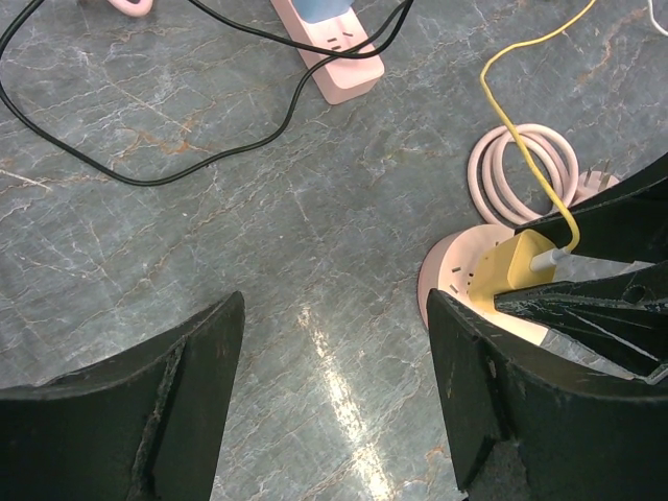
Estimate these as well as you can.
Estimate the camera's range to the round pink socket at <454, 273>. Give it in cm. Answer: 28.2 centimeters.
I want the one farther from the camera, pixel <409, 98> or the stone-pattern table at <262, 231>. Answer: Pixel <409, 98>.
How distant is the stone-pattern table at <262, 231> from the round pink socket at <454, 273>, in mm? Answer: 134 millimeters.
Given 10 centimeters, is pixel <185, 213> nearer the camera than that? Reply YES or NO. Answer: NO.
